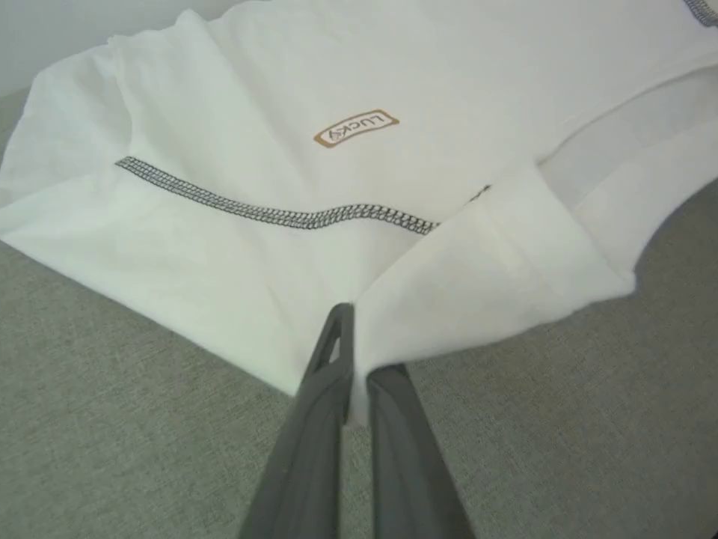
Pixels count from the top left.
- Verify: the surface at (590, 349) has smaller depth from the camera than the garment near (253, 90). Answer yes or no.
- Yes.
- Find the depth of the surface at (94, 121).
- 22.3 centimeters.
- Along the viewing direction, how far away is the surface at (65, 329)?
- The camera is 16.7 centimeters from the surface at (65, 329).
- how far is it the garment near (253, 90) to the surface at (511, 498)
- It comes to 25.7 centimeters.
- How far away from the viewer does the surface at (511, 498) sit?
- That's 14.8 centimeters.
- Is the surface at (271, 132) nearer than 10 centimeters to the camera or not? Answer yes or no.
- No.
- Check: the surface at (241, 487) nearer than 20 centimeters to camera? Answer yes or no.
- Yes.
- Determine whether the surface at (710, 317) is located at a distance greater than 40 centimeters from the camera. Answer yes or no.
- No.
